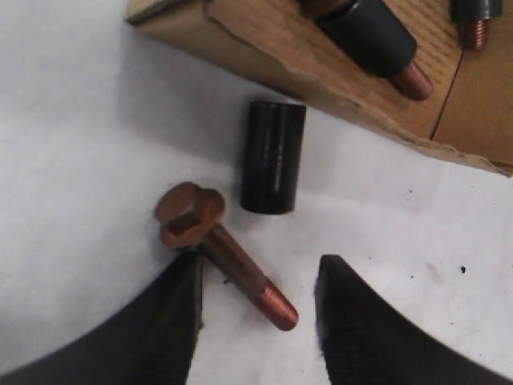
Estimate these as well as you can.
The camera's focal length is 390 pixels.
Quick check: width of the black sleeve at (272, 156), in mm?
Approximately 18 mm.
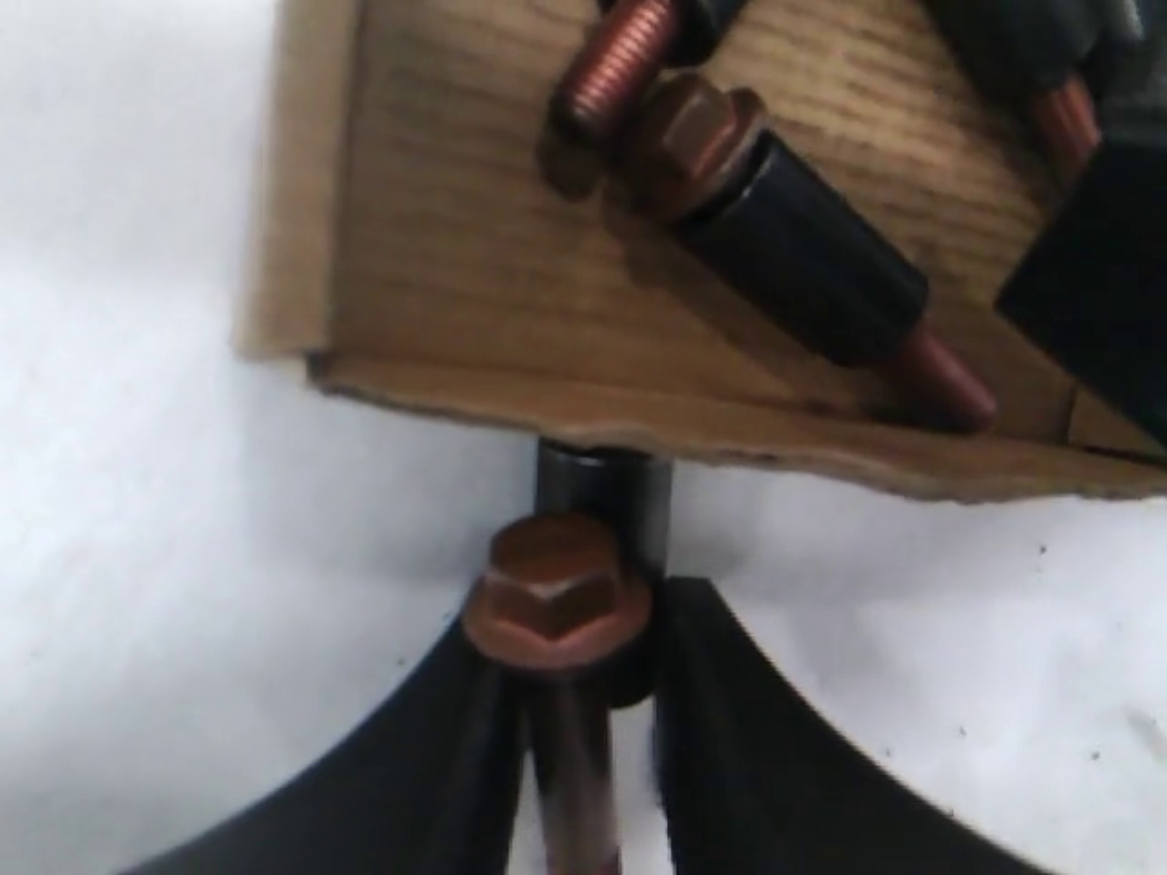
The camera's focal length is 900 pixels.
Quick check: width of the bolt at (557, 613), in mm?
Approximately 18 mm.
